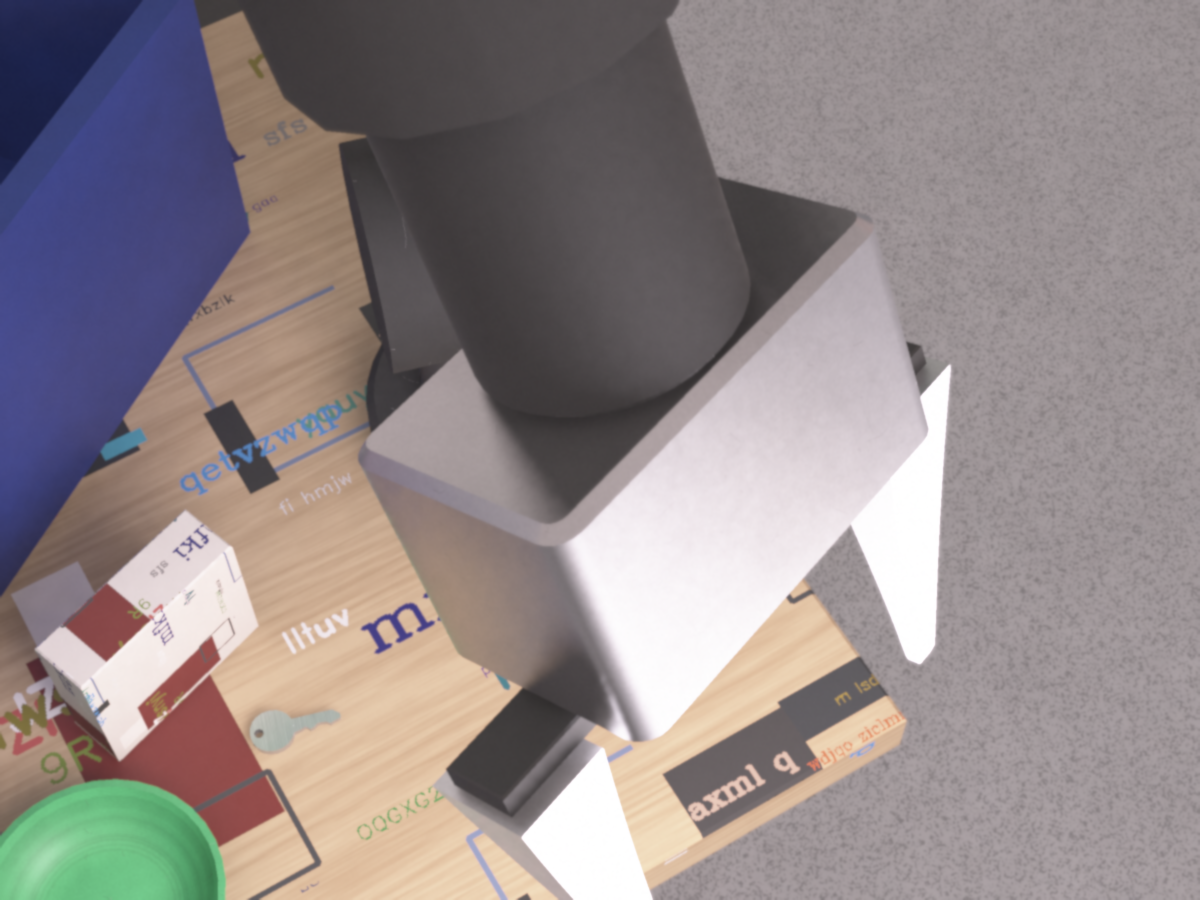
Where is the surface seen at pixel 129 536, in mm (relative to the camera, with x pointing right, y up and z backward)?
(-209, -38, -925)

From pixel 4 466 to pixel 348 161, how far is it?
0.686ft

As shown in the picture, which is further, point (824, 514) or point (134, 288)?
point (134, 288)

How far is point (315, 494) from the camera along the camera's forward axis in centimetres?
93.6

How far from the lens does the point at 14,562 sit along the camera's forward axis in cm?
91.0

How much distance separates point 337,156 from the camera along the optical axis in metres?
1.03

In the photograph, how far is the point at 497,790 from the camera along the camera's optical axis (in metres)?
0.38

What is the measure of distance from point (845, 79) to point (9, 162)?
39.86 inches

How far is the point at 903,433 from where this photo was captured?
407 millimetres

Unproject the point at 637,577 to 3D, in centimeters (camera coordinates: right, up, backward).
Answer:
(0.6, -2.2, -36.0)

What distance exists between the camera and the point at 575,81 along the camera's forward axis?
1.013 ft

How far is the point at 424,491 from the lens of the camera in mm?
365

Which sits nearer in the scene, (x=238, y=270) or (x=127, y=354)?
(x=127, y=354)

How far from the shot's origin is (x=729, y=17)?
1919mm

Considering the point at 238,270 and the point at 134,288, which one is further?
the point at 238,270

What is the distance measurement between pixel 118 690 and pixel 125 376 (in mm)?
171

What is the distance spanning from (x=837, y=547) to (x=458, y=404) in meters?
1.28

